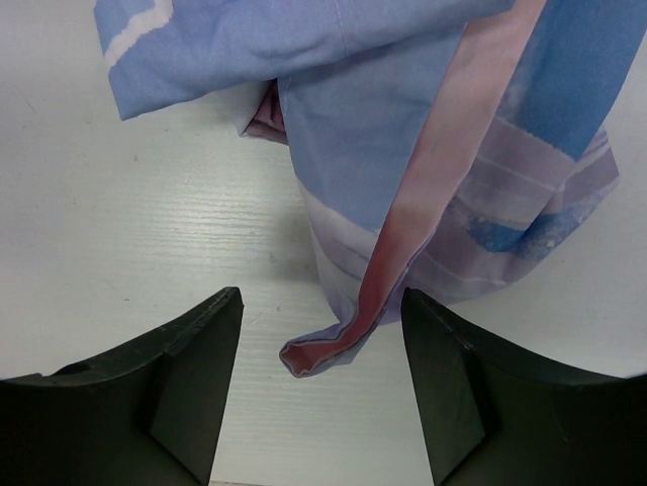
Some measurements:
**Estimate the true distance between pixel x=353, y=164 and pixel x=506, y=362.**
3.2 inches

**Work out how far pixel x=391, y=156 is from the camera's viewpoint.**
5.4 inches

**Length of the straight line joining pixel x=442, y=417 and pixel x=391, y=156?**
3.3 inches

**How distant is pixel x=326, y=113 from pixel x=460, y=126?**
1.8 inches

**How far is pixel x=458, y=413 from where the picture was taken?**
3.4 inches

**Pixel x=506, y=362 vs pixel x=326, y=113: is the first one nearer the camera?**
yes

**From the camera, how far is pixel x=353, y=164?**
5.4 inches

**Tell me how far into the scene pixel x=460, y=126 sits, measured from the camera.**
5.3 inches

